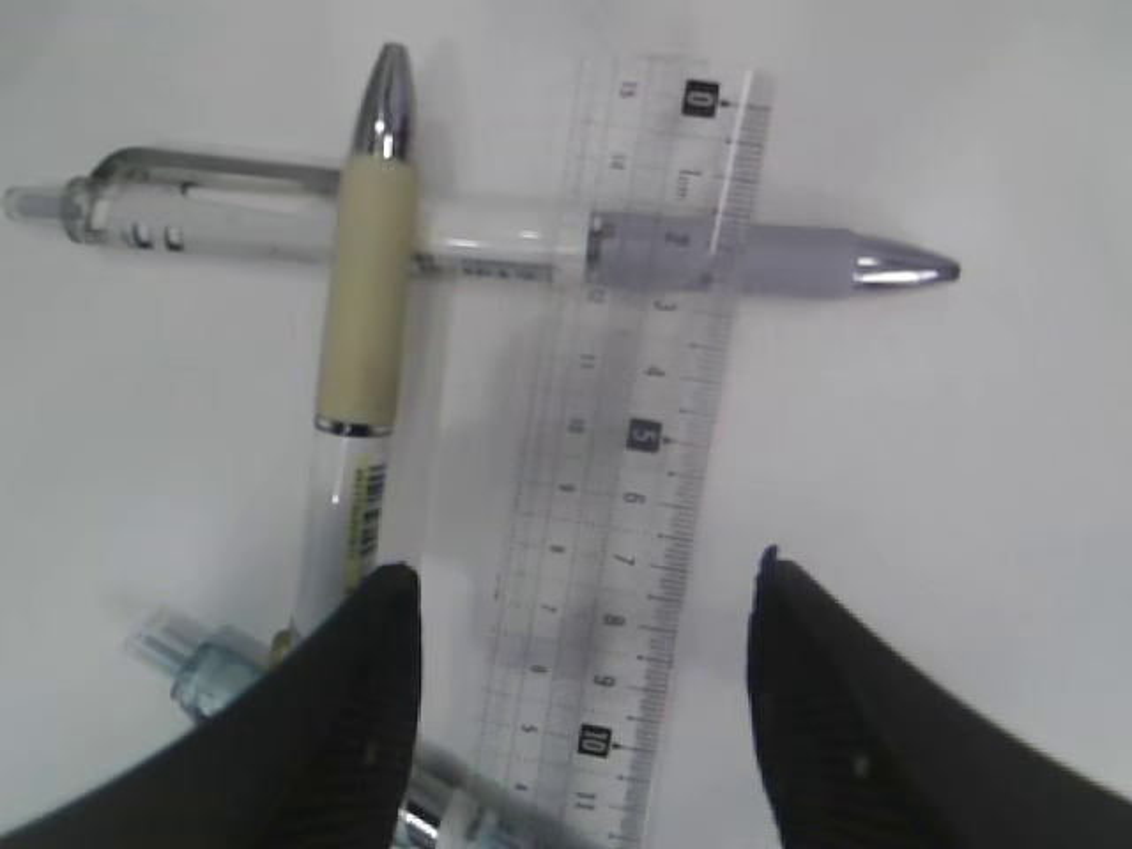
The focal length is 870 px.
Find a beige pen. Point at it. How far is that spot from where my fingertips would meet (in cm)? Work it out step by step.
Where the fingertips would meet: pixel (583, 625), depth ≈ 12.0 cm
Beige pen: pixel (363, 335), depth ≈ 12.4 cm
Ahead = object depth − fingertip depth = 12.4 − 12.0 = 0.4 cm
Right of the fingertips ≈ -3.1 cm
Down from the fingertips ≈ -4.0 cm
Straight-line distance = √(ahead² + right² + down²) = √(0.4² + (-3.1)² + (-4.0)²) = 5.1 cm
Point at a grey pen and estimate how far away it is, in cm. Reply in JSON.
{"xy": [151, 198], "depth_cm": 13.8}
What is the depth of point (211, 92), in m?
0.141
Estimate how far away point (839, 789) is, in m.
0.087
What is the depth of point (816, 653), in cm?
9.3
